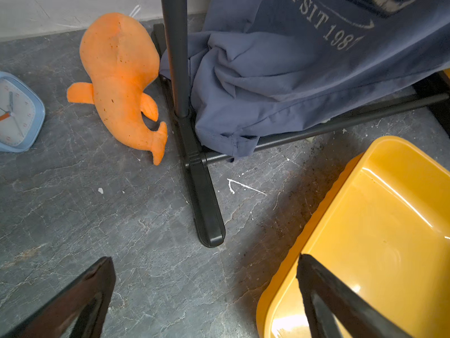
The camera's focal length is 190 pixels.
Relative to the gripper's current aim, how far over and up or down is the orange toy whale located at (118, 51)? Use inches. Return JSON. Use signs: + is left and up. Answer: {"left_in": 4.9, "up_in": 3.9}
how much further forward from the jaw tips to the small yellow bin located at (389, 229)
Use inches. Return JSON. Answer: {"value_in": 6.5}
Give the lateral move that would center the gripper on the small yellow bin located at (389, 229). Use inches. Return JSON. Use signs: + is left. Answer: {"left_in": -11.9}
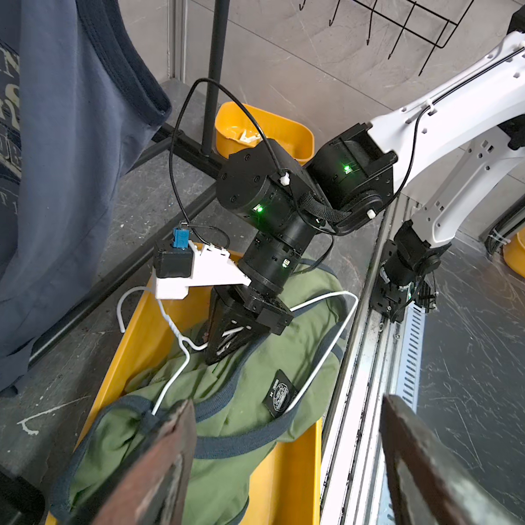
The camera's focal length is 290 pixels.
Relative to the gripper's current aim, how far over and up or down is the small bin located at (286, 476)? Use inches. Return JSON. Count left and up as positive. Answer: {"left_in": 0.0, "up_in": -12.1}
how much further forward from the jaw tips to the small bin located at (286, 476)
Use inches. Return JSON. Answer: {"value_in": 5.6}
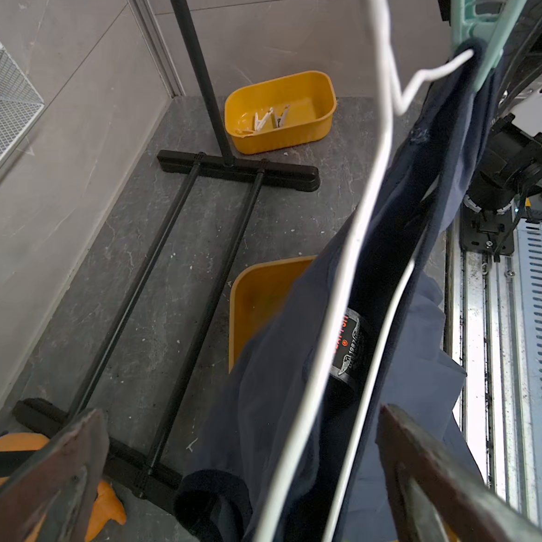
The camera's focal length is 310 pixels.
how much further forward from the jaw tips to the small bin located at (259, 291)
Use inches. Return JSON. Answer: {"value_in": 15.4}
